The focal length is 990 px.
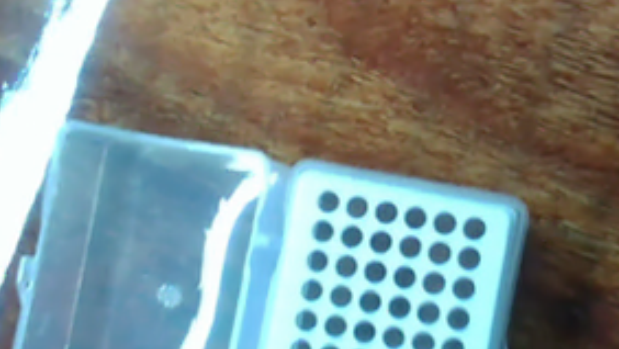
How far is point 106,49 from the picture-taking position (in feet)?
1.407

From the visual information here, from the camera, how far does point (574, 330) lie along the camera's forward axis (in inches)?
15.07

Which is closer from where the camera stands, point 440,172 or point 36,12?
point 440,172

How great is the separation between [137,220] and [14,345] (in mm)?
72

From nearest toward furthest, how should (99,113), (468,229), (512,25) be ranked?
(468,229), (512,25), (99,113)

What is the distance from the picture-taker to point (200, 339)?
0.410 metres

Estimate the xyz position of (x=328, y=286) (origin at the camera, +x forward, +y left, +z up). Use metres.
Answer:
(0.346, -0.006, -0.039)

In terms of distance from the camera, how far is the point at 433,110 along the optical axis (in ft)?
1.316

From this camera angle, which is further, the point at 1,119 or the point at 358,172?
the point at 1,119

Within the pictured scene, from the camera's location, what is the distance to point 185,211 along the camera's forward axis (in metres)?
0.416

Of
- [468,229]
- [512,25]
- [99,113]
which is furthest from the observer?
[99,113]

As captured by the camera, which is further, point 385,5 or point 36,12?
point 36,12

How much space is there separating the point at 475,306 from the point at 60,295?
17.8 centimetres

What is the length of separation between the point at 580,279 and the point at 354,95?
0.118 meters

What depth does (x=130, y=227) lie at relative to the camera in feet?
1.376

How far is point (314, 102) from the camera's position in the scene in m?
0.411

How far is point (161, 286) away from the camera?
1.361 feet

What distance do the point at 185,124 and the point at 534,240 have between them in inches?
5.96

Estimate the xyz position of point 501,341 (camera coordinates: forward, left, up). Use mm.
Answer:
(340, -67, -58)

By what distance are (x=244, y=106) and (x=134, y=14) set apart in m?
0.061

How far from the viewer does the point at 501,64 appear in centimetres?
39.7

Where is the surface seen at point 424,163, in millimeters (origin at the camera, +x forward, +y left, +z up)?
(400, -47, 5)
